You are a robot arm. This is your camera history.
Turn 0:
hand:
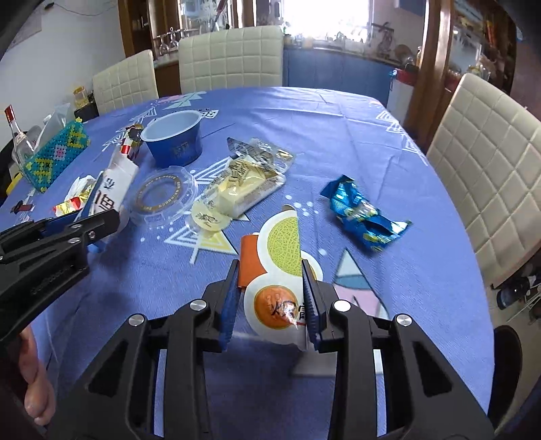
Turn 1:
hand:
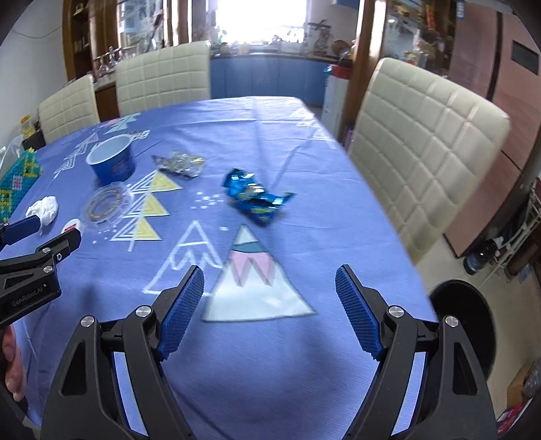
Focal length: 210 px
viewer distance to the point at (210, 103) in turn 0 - 412 mm.
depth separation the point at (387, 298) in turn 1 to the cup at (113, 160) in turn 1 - 65 mm.
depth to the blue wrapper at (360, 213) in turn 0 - 157 mm.
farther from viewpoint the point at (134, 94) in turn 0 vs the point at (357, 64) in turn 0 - The point at (357, 64) in turn 0.
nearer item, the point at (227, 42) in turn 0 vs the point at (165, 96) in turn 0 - The point at (227, 42) in turn 0.
